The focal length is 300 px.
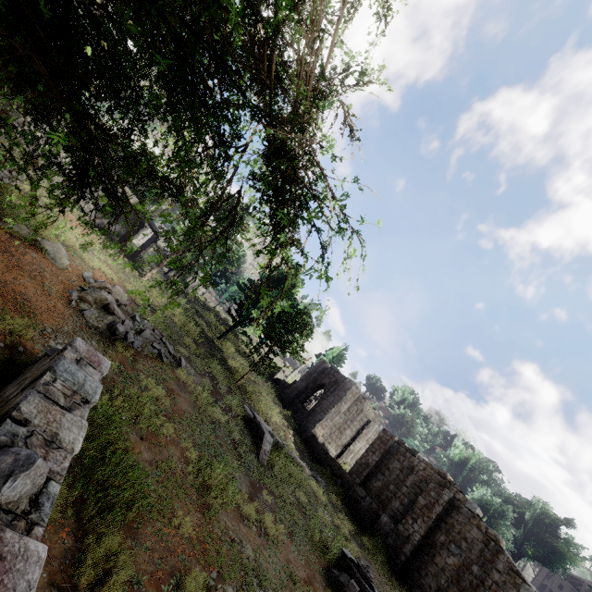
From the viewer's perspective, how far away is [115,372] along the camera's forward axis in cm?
1000

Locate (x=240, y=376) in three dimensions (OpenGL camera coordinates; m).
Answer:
(-4.18, -6.15, -22.48)

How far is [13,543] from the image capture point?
1.97m

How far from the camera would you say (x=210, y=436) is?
38.7 feet

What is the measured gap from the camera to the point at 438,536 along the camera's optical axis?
645 inches

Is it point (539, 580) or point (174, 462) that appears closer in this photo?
point (174, 462)

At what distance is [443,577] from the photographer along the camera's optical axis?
15.0m

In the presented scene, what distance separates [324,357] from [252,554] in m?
37.1

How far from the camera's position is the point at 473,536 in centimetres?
1556

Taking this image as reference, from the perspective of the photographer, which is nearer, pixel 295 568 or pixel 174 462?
pixel 174 462

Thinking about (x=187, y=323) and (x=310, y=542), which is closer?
(x=310, y=542)

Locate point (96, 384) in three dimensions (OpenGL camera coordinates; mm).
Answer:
(-3078, -1364, -4570)

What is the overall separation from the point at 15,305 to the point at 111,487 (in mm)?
5587

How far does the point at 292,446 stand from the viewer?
69.8 feet

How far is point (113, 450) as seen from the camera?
24.1ft

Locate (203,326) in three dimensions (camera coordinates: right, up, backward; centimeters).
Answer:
(-863, -291, -2777)

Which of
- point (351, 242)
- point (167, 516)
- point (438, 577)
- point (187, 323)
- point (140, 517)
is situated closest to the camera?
point (351, 242)

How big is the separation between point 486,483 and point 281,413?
4423 cm

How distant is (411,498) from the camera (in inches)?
731

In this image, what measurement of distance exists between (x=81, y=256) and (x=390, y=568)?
22583mm

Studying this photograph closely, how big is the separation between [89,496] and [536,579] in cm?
8730

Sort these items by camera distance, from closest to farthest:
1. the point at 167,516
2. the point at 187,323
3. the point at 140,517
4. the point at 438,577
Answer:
the point at 140,517 < the point at 167,516 < the point at 438,577 < the point at 187,323

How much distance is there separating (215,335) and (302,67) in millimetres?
29717
